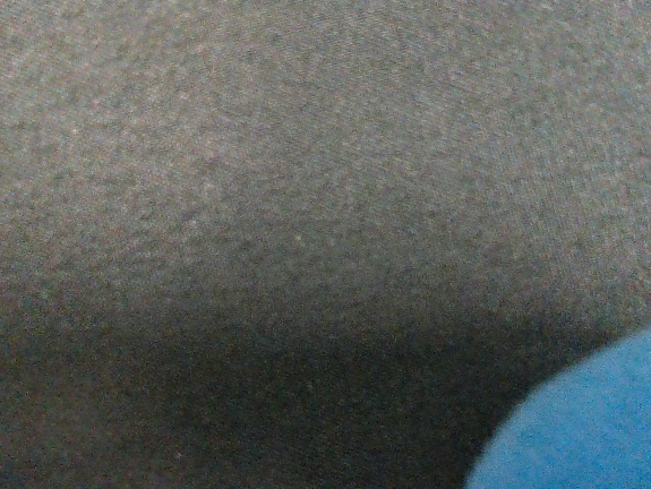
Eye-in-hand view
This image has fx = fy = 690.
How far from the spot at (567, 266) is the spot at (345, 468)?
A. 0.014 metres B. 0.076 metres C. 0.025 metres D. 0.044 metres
D
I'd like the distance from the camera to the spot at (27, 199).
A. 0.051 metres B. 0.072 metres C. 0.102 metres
C
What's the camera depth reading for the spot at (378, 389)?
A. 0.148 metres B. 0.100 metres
B
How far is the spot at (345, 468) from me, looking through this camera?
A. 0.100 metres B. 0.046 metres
A
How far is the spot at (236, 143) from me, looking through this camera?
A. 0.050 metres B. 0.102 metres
B
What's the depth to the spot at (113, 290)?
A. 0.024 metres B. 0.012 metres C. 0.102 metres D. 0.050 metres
C
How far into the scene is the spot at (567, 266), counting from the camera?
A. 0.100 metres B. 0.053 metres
A
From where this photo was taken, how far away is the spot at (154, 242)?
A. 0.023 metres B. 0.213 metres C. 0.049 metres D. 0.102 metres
D
